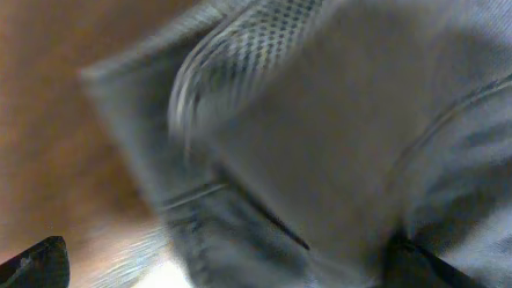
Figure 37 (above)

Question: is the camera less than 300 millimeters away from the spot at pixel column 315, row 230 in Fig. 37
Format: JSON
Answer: {"answer": true}

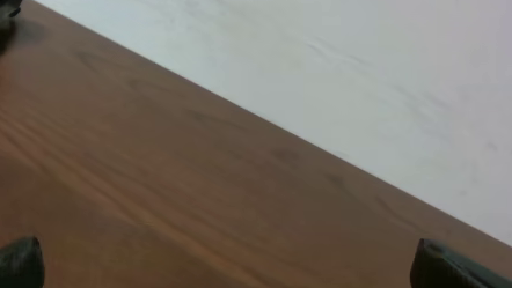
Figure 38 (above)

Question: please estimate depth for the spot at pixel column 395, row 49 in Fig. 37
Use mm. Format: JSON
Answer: {"answer_mm": 104}

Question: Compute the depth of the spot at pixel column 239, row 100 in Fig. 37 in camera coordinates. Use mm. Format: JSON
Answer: {"answer_mm": 105}

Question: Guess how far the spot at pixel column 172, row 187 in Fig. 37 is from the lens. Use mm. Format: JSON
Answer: {"answer_mm": 108}

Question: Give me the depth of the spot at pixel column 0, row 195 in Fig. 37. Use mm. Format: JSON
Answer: {"answer_mm": 105}

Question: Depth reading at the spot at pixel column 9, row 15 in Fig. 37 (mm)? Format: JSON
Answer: {"answer_mm": 99}

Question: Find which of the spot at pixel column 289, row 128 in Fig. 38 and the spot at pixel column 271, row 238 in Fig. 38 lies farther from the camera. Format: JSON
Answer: {"answer": "spot at pixel column 289, row 128 in Fig. 38"}

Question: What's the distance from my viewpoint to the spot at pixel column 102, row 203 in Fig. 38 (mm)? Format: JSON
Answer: {"answer_mm": 330}

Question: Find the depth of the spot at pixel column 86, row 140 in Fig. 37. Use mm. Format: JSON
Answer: {"answer_mm": 105}

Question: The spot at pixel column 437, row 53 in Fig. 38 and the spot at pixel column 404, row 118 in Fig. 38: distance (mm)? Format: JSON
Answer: {"answer_mm": 106}

